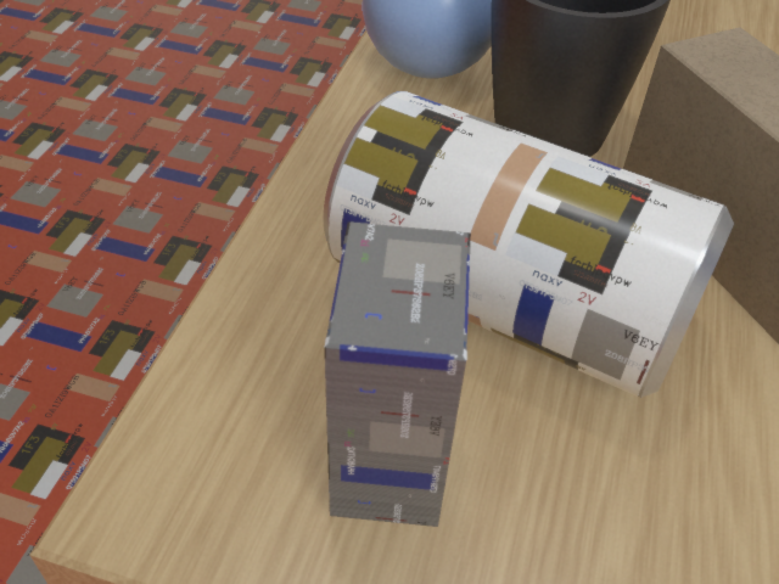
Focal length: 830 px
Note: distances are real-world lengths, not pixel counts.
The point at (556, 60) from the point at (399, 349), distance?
178 millimeters.

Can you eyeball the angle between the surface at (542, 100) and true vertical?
9 degrees.

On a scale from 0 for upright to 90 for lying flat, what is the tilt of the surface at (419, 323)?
90 degrees.

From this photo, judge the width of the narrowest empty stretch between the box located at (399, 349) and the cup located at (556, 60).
131 millimeters.

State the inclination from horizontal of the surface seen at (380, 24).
89 degrees.

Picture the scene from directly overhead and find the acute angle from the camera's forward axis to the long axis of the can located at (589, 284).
62 degrees.

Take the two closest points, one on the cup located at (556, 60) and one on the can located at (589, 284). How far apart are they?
44 millimeters.

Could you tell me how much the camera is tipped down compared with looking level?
47 degrees.

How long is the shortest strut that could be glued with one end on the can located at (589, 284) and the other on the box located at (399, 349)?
21 millimeters.

